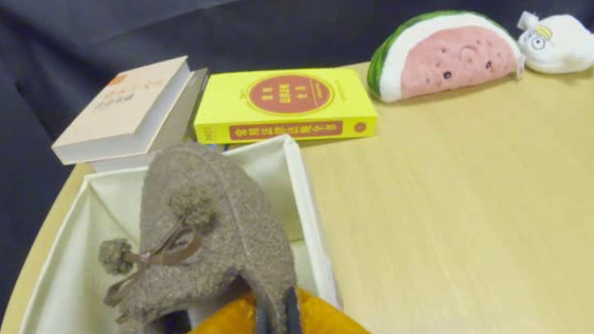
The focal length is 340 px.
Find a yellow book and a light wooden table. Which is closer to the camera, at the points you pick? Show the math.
Yellow book: at (285, 103), depth ≈ 50.8 cm
Light wooden table: at (515, 220), depth ≈ 31.4 cm
Comparison: 31.4 < 50.8
Closer: light wooden table
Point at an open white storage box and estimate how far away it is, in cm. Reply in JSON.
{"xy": [59, 305], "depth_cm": 17.1}
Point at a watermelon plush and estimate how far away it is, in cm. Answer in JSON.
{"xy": [447, 56], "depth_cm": 50.3}
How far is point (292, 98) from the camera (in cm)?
52.0
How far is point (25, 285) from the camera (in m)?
0.34
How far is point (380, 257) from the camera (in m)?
0.32
